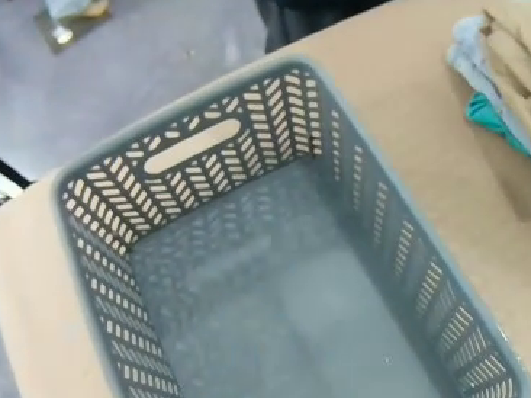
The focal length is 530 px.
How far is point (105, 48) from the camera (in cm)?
169.8
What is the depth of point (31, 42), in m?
1.77
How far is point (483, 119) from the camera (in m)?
0.48
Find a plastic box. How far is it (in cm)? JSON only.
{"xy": [298, 346], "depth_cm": 42.6}
